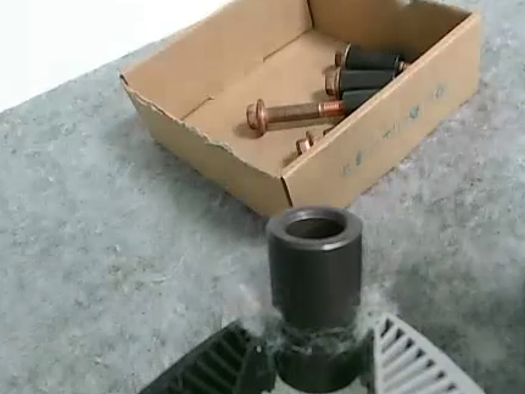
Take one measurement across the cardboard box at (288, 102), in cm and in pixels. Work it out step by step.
True size ≈ 16.8 cm
Edge pixels: (191, 164), (444, 5)
Size in the image = √((444 − 191)² + (164 − 5)²) = 299 px
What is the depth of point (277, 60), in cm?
39.5
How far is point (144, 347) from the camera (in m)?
0.262
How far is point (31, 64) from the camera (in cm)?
41.9
